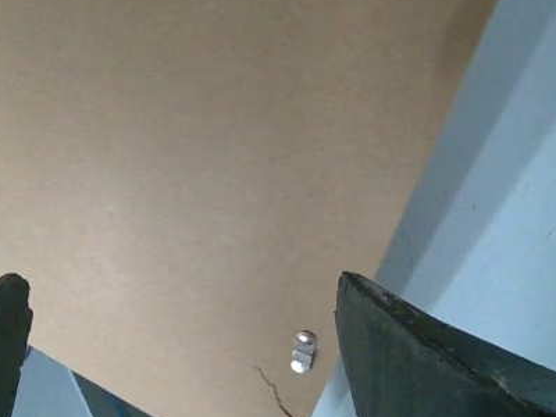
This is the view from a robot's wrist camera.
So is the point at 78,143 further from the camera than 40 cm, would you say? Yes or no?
no
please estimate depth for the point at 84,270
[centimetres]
27.7 cm
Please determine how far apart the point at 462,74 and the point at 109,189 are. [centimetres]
14.3 cm
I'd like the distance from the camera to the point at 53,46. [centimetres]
21.8 cm
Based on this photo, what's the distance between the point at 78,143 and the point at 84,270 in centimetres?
6.9 cm
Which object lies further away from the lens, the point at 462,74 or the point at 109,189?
the point at 109,189
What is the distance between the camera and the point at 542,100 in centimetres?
22.3 cm
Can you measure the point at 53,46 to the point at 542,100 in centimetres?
17.7 cm
